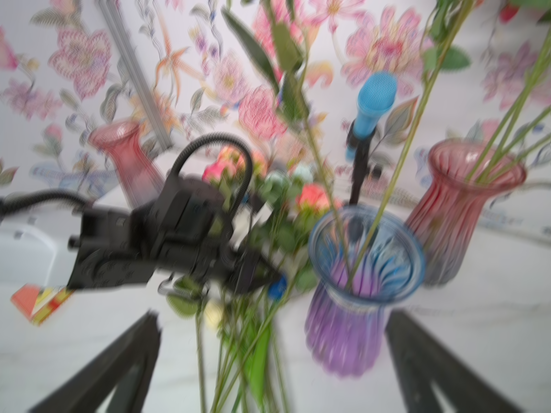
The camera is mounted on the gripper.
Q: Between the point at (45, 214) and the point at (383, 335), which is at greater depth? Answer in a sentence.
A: It's the point at (383, 335).
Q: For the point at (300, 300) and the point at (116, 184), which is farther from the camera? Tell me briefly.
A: Looks like the point at (116, 184).
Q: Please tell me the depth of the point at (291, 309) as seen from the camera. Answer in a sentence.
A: It's 0.404 m away.
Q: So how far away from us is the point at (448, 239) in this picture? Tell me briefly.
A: Close to 0.340 m.
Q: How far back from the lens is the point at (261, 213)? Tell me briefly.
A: Around 0.373 m.
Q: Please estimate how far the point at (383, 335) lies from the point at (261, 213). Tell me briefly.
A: Close to 0.258 m.
